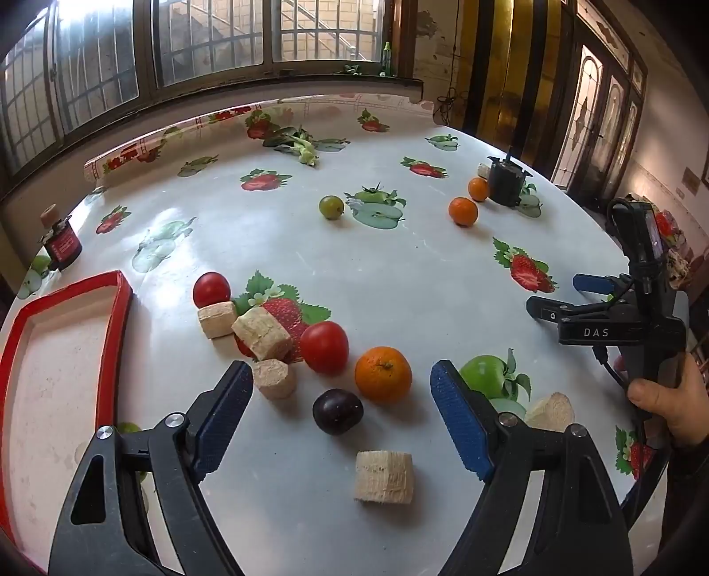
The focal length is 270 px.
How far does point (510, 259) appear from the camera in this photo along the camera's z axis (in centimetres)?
26.8

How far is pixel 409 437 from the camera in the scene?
5.55 inches

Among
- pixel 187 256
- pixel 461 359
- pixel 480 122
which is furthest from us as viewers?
pixel 480 122

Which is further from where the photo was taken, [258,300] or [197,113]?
[197,113]

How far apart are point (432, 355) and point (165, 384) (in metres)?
0.188

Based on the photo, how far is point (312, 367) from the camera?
0.542ft

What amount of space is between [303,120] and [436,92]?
1.120 meters

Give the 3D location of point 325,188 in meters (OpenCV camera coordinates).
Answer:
(-0.021, -0.139, 0.353)

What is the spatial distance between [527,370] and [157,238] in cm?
39.6

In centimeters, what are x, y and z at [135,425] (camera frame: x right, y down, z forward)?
(-13.6, 8.9, 12.6)

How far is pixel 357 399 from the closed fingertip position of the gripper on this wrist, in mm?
26

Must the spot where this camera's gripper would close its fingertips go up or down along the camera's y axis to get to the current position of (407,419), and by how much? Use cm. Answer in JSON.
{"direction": "down", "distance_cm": 4.3}

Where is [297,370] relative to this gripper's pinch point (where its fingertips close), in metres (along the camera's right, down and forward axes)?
(-0.027, 0.017, 0.039)

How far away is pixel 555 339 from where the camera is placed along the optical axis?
191 mm

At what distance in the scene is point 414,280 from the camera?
0.235 meters

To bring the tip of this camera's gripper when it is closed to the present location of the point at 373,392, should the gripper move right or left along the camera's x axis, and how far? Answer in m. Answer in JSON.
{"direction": "right", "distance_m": 0.019}

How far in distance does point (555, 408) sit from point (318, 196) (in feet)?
1.094

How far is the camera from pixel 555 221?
358mm

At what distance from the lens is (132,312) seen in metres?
0.191

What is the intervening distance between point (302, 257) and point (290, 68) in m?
1.340

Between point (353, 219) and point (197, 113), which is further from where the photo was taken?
point (197, 113)

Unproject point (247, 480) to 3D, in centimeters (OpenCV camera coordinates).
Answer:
(-5.1, 10.4, 11.7)

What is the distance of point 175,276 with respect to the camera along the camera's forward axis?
0.732ft

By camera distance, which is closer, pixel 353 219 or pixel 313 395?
pixel 313 395

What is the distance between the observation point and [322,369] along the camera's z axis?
163mm

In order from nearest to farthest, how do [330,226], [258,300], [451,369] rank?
[451,369] → [258,300] → [330,226]

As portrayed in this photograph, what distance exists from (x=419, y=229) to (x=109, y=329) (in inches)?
12.56
